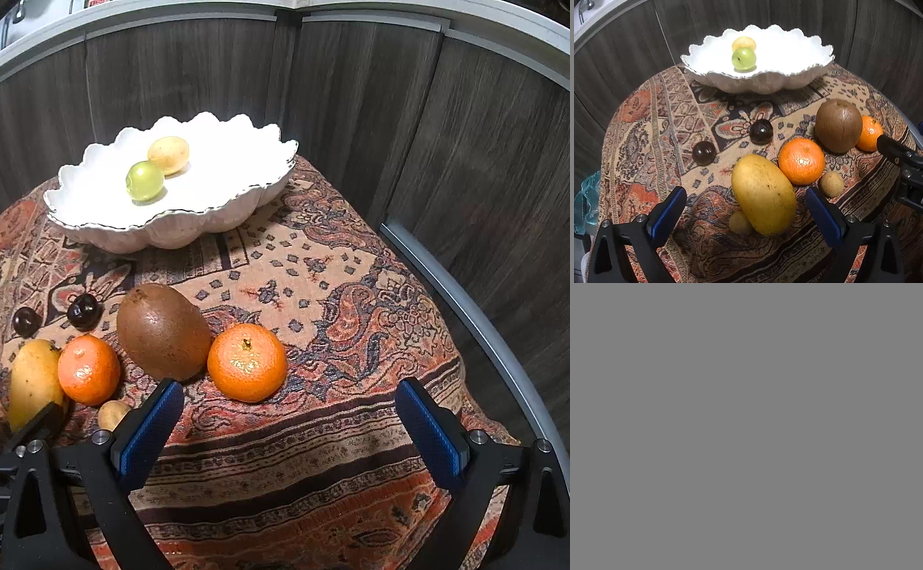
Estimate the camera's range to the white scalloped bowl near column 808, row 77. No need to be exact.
Estimated at 0.17 m.
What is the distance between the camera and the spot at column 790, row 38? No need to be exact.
About 0.28 m.
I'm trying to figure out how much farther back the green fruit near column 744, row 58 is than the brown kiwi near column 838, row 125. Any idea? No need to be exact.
About 0.11 m.
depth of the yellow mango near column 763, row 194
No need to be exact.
0.10 m or so.
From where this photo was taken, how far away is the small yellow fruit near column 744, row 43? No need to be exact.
Roughly 0.26 m from the viewpoint.
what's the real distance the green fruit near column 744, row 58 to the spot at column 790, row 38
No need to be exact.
It's about 0.16 m.
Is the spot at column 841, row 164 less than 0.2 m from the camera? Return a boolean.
true
